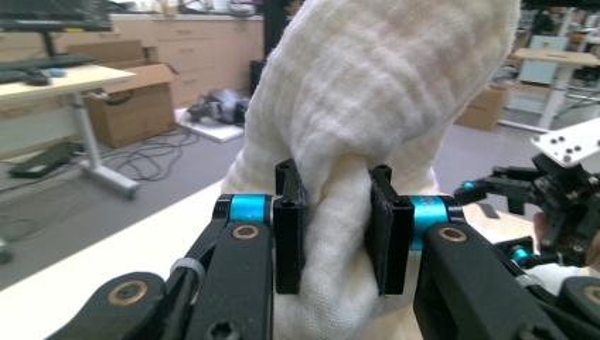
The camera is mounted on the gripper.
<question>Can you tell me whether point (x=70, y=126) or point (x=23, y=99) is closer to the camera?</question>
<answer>Point (x=23, y=99)</answer>
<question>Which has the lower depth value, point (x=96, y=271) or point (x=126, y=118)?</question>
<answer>Point (x=96, y=271)</answer>
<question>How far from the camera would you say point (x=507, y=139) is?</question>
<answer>About 2.77 metres</answer>
